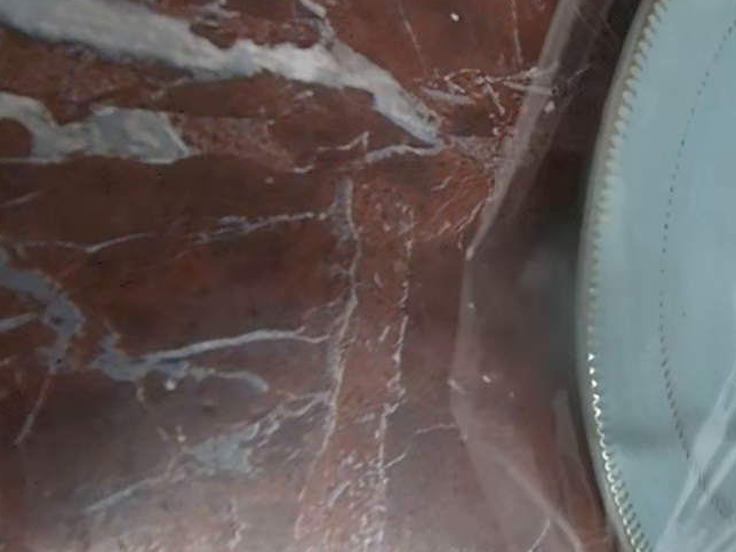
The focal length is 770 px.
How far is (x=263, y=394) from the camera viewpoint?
15.1 centimetres

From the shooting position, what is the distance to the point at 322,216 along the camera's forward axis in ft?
0.491

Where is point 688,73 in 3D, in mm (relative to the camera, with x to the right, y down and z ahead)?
(73, -44, 163)

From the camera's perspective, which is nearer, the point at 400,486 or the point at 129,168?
the point at 129,168

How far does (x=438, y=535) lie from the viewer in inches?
6.65

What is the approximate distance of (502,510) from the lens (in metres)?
0.175

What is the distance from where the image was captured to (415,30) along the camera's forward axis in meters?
0.151

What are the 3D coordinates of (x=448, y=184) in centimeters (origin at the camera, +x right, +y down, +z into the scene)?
(1.7, -1.7, 15.8)

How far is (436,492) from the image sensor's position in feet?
0.548

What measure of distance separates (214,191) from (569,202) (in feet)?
0.247

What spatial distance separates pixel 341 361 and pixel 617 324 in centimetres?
6.1

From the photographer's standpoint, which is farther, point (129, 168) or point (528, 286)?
point (528, 286)

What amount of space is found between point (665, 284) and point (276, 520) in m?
0.094

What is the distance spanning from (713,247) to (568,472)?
6.3 cm

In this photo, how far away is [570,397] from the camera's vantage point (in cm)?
17.8

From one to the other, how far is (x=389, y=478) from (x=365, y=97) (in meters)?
0.071

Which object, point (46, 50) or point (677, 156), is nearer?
point (46, 50)

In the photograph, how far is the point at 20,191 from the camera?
0.132m

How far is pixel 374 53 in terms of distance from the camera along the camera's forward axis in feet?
0.487

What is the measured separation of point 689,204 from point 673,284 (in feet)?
0.061

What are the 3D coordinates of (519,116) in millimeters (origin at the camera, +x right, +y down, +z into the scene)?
(33, -32, 162)
